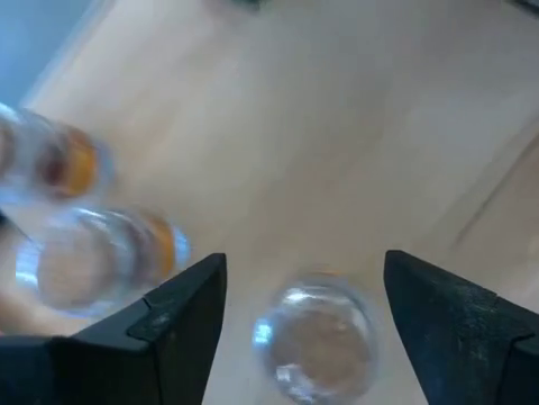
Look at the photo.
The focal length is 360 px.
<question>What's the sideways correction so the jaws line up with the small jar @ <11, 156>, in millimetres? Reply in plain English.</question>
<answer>To be in line with the small jar @ <11, 156>, the fingertips should slide 109 mm to the left.</answer>
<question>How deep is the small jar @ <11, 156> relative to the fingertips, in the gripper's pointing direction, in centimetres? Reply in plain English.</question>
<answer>Looking down the gripper's axis, the fingertips are behind the small jar @ <11, 156> by 3.9 cm.</answer>
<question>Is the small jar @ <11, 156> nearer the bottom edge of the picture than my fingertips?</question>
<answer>No.</answer>
